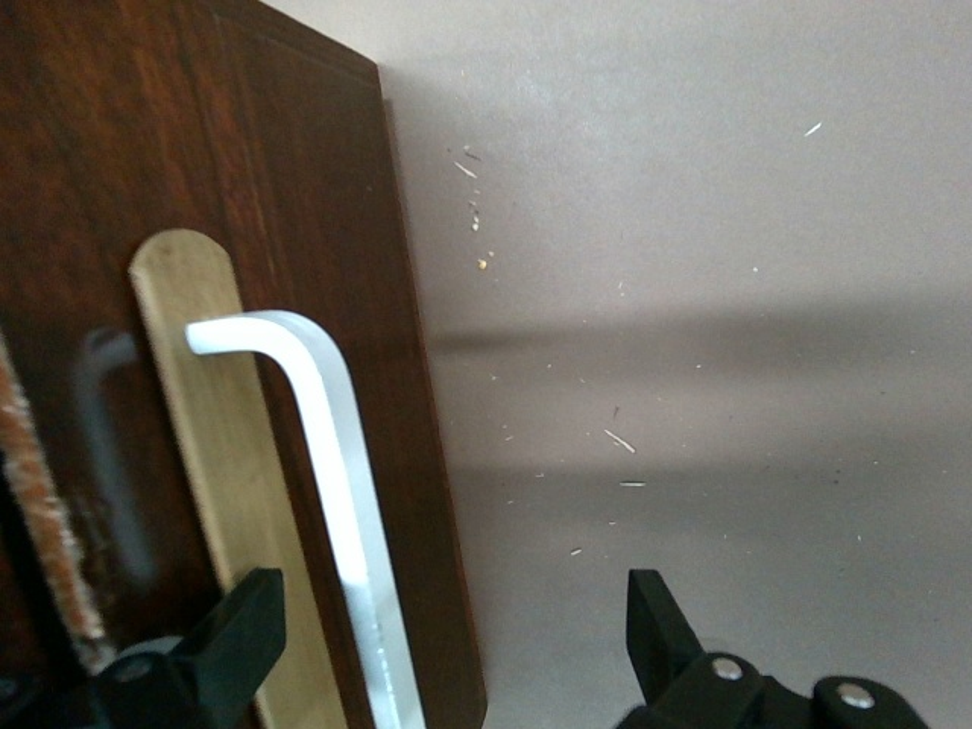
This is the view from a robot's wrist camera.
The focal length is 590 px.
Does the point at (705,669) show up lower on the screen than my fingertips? Yes.
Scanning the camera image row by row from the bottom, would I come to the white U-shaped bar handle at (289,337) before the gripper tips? No.
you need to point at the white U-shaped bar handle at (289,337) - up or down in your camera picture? Up.
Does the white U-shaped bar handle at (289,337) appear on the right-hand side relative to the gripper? No.
